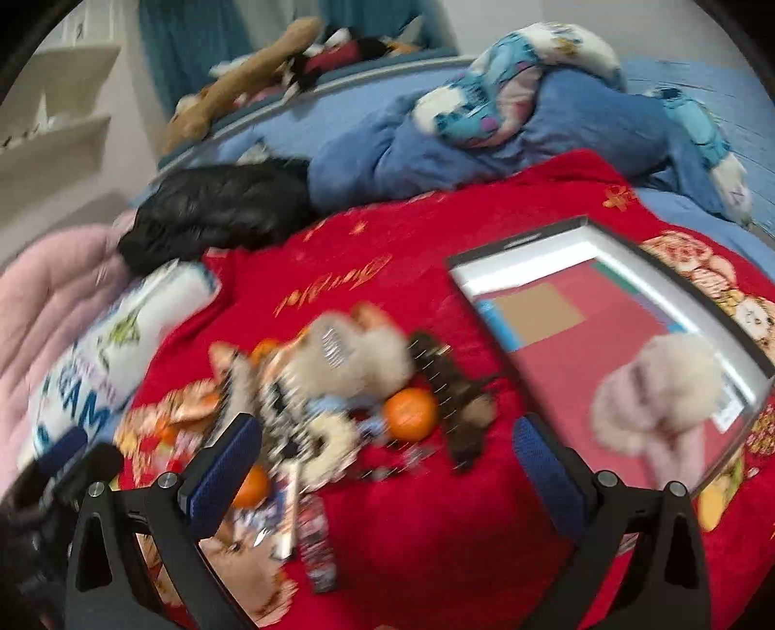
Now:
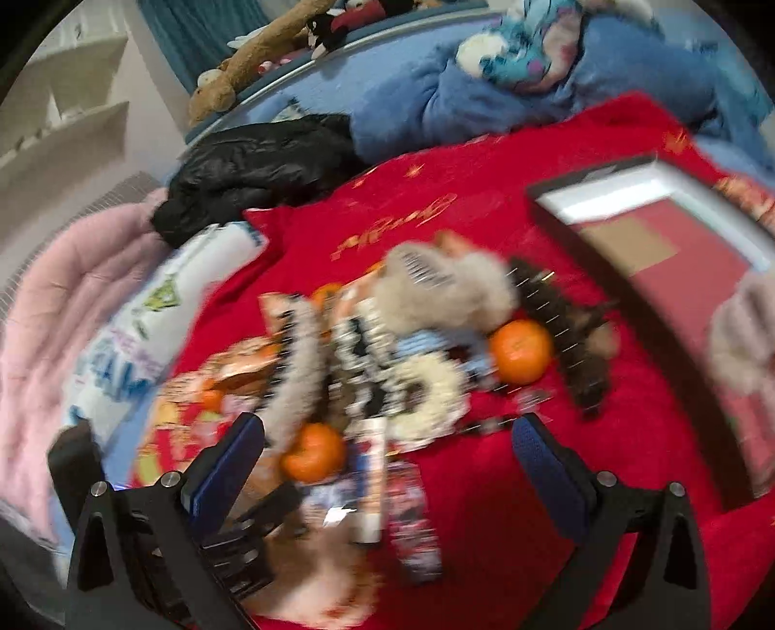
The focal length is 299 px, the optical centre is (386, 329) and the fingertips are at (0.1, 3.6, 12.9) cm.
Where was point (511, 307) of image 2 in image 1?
[404, 378]
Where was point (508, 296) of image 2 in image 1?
[401, 370]
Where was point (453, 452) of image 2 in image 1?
[351, 492]
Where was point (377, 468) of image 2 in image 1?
[291, 500]
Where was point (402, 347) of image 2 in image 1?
[312, 407]
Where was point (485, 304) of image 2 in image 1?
[376, 378]
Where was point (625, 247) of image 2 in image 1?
[521, 320]
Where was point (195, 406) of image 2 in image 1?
[153, 438]
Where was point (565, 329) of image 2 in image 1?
[447, 399]
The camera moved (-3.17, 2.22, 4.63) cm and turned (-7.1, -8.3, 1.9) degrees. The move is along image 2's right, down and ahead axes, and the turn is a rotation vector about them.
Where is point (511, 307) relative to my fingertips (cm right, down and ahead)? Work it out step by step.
Same point in image 1: (404, 378)
Lens distortion: too large to triangulate
Depth ≈ 17.8 cm
Right of the camera ≈ 7.9 cm
Down from the camera ≈ -1.4 cm
From the fingertips = (right, down, depth) - fingertips = (7.9, -1.4, 17.8) - (0.1, 3.6, 12.9) = (7.8, -5.0, 4.9) cm
Between the fingers? no
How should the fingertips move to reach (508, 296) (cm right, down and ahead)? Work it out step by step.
Same point in image 1: (401, 370)
Lens distortion: too large to triangulate
Depth ≈ 17.7 cm
Right of the camera ≈ 7.7 cm
Down from the camera ≈ -2.0 cm
From the fingertips = (right, down, depth) - fingertips = (7.7, -2.0, 17.7) - (0.1, 3.6, 12.9) = (7.6, -5.6, 4.8) cm
Between the fingers? no
